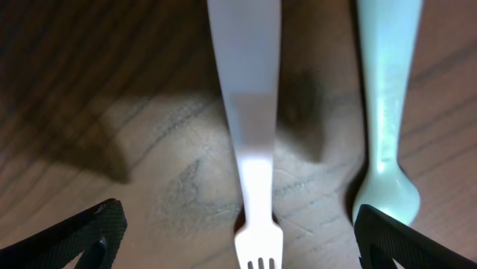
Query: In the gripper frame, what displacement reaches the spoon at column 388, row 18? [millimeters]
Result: Right 49 mm, up 73 mm, forward 14 mm.
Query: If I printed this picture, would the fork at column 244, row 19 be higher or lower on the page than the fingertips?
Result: Higher.
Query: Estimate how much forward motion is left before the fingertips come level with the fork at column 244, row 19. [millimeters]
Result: About 9 mm.
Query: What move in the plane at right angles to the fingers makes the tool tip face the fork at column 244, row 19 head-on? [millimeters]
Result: Right 2 mm, up 72 mm.
